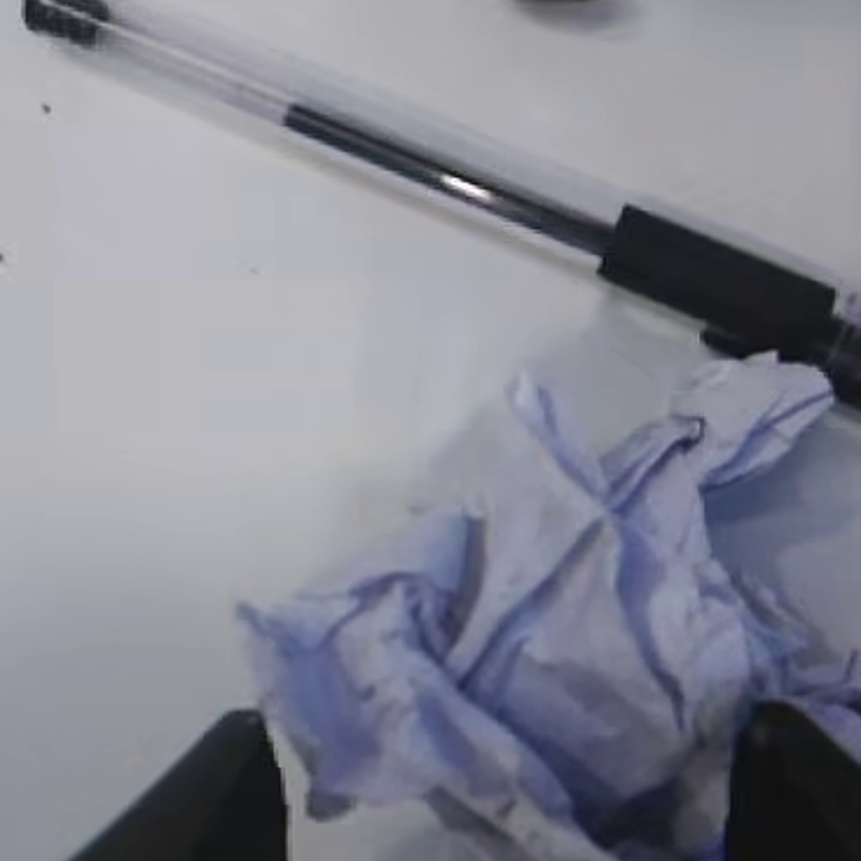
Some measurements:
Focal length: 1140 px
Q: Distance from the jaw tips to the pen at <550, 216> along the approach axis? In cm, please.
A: 5.8 centimetres
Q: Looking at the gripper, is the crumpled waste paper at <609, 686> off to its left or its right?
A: right
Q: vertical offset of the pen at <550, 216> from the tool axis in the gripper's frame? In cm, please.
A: up 4.4 centimetres
